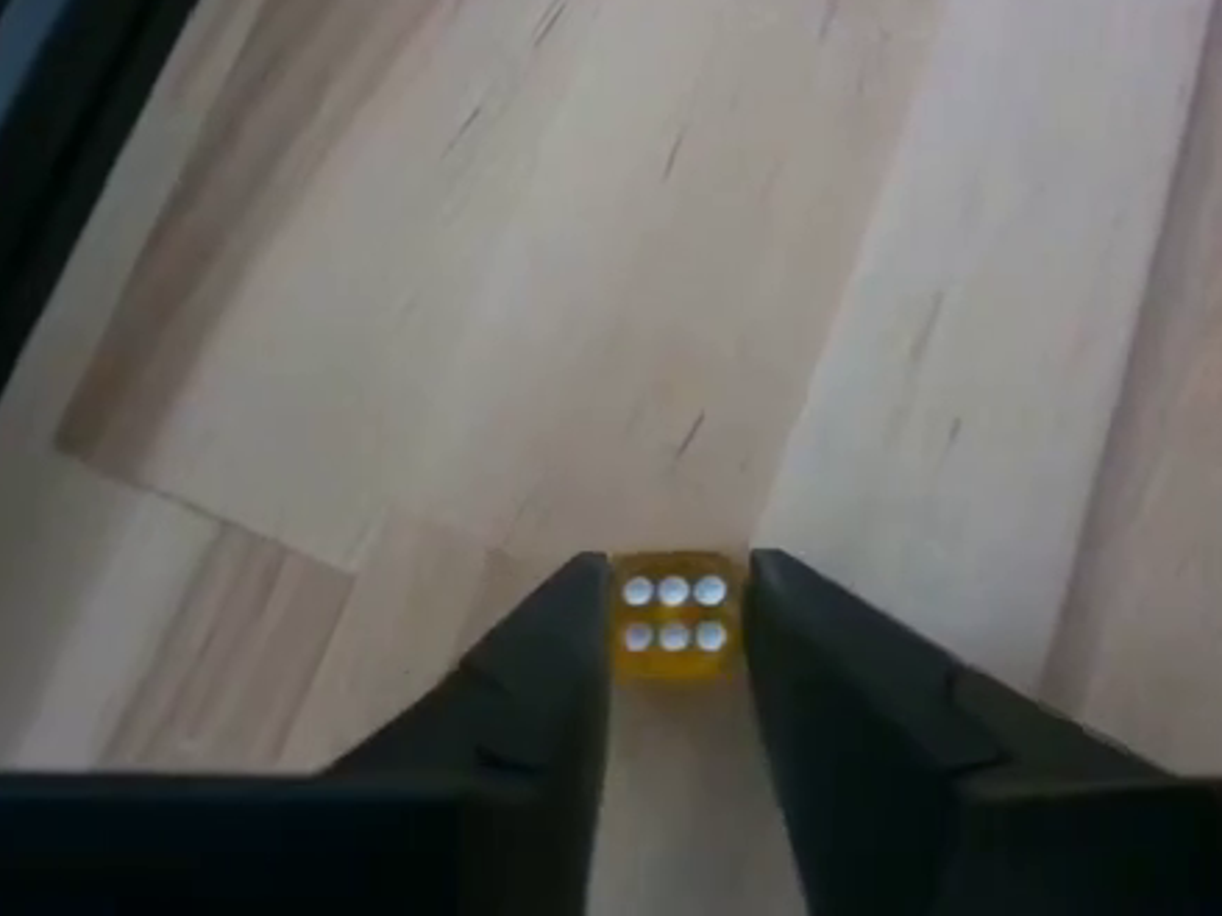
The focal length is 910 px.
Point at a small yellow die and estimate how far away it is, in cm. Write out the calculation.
Position in the image: (672, 616)
Edges: (675, 552), (675, 680)
Span in the image = 680 - 552 = 128 px
True span ~ 1.4 cm
Depth = focal length * true span / span in the image = 910 * 1.4 / 128 = 10.0 cm
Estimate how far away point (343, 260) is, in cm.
11.3
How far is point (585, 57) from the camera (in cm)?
11.6
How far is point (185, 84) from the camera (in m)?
0.117
